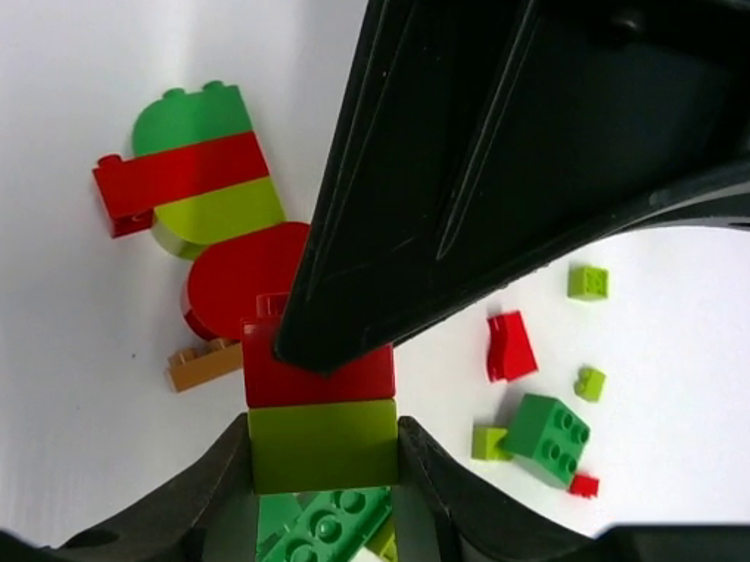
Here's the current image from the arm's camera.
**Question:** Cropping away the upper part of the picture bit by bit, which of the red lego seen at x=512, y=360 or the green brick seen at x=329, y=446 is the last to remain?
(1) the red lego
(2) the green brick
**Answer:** 2

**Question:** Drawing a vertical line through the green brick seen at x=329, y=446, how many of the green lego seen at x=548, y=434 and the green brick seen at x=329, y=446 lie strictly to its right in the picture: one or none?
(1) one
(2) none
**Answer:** 1

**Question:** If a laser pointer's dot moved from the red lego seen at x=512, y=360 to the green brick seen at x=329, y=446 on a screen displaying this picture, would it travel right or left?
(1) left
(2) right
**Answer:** 1

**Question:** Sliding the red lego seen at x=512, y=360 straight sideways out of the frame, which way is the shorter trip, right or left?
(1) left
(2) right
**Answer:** 2

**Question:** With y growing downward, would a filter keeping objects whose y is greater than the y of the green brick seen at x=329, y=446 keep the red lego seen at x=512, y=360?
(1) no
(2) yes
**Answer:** 1

